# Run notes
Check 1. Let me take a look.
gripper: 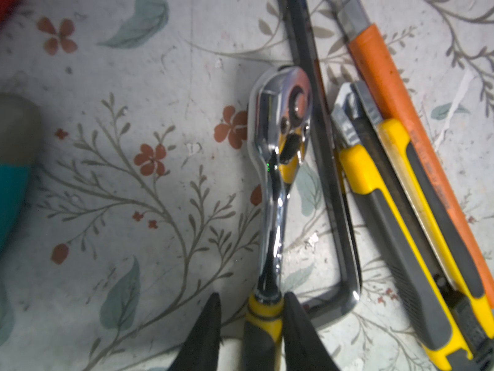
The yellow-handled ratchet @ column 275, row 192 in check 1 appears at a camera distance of 3.0 inches.
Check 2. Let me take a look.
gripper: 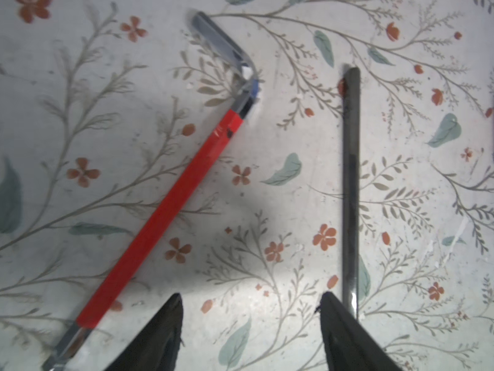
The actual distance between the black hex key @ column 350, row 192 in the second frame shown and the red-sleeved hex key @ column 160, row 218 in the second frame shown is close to 4.6 inches.
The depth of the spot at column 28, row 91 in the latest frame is 4.1 inches.
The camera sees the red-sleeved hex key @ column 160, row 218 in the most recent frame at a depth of 4.3 inches.
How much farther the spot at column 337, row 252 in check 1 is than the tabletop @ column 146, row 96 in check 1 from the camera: 0.8 inches.
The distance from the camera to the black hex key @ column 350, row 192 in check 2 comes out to 5.2 inches.
